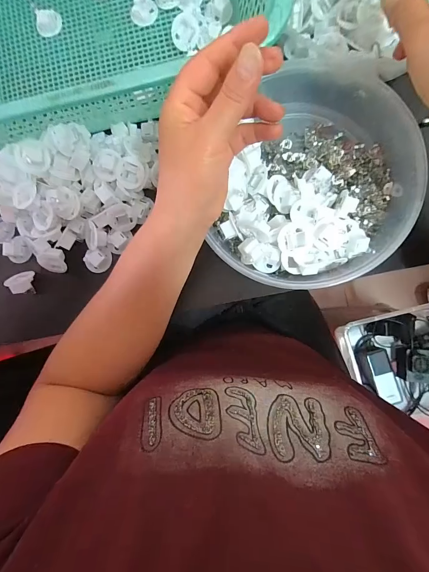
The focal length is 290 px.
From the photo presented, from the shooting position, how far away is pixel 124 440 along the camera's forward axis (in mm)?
209

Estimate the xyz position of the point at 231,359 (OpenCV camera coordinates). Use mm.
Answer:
(21, 89, 355)

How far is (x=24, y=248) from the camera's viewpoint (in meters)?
0.352

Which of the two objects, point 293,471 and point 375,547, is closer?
point 375,547

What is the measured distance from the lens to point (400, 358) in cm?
72.1

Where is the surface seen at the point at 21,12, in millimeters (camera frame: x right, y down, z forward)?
(-246, -348, 374)

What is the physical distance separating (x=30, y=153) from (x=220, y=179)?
20.9 centimetres

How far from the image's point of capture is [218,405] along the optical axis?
22.5 centimetres

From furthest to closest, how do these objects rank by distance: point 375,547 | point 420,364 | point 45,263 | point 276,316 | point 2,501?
1. point 420,364
2. point 276,316
3. point 45,263
4. point 2,501
5. point 375,547

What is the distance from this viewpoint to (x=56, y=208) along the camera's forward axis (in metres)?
0.319

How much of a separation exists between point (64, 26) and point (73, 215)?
0.811 feet

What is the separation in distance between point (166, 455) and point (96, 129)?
345 millimetres

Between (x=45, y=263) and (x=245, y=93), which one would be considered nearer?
(x=245, y=93)

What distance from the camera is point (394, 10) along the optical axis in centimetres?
24.1

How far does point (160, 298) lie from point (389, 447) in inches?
8.66

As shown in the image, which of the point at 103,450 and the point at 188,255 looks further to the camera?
the point at 188,255

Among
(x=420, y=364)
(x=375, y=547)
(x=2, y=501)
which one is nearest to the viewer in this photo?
(x=375, y=547)

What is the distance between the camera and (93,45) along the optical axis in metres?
0.366

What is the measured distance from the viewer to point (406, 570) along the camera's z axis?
0.147 metres

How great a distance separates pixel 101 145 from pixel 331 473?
1.245 ft

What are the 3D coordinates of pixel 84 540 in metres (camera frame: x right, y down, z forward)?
(-0.069, 0.135, 0.151)

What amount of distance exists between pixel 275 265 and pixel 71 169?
0.249 m

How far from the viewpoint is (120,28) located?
36.5cm
